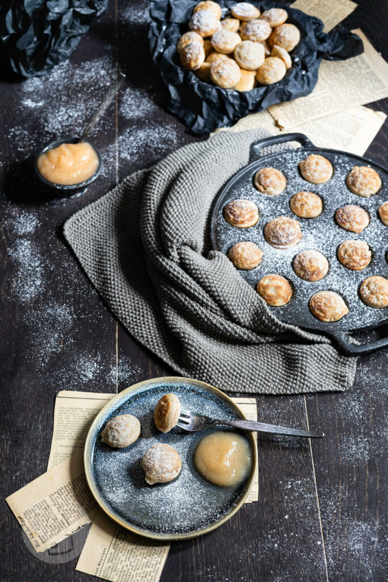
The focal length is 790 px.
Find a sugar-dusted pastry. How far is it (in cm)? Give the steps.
Location: (161, 464)
Opposite edges: (149, 484), (171, 446)
Size in pixels = sqrt((171 - 149)**2 + (484 - 446)**2) = 44 px
Actual size ~ 4.7 cm
Depth = focal length * actual size / size in pixels = 790 * 4.7 / 44 = 84.4 cm
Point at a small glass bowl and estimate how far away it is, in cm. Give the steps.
Location: (70, 187)
Opposite edges: (54, 141), (79, 195)
Size in pixels = sqrt((79 - 54)**2 + (195 - 141)**2) = 60 px
Actual size ~ 7.9 cm
Depth = focal length * actual size / size in pixels = 790 * 7.9 / 60 = 104.0 cm
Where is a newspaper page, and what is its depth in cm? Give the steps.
Location: (54, 503)
Opposite edges: (27, 536), (83, 464)
Size in pixels = sqrt((83 - 27)**2 + (536 - 464)**2) = 91 px
Actual size ~ 10.1 cm
Depth = focal length * actual size / size in pixels = 790 * 10.1 / 91 = 87.7 cm
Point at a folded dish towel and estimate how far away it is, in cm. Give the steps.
Location: (194, 278)
Opposite edges: (120, 185), (287, 392)
Size in pixels = sqrt((287 - 120)**2 + (392 - 185)**2) = 266 px
Actual size ~ 32.5 cm
Depth = focal length * actual size / size in pixels = 790 * 32.5 / 266 = 96.5 cm
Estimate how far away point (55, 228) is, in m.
1.05
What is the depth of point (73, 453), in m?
0.90
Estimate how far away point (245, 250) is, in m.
0.97
